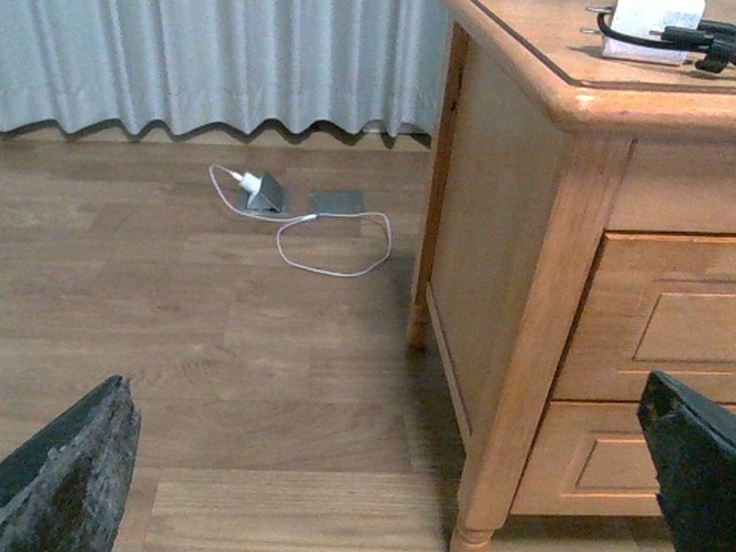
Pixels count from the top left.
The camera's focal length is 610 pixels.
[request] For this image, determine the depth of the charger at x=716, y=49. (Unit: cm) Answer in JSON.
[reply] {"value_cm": 35.3}
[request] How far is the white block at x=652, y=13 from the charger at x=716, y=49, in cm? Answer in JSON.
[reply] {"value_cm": 4.3}
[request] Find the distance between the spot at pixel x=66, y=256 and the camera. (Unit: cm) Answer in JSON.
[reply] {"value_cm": 111.6}
